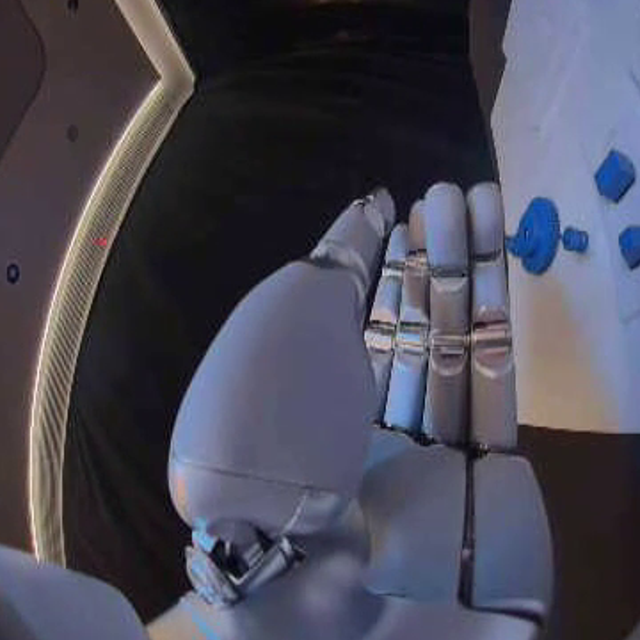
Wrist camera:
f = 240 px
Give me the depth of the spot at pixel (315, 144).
29.3 inches
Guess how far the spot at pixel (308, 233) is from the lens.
26.8 inches
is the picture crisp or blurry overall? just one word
blurry
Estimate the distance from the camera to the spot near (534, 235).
5.9 inches
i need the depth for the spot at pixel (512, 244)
7.6 inches
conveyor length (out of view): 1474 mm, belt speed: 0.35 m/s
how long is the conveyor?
1474 mm
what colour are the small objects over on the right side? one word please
blue
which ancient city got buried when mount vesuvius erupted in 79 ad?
pompeii
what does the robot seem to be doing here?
it seems to be holding its hand open near some small parts, maybe getting ready to pick one up.
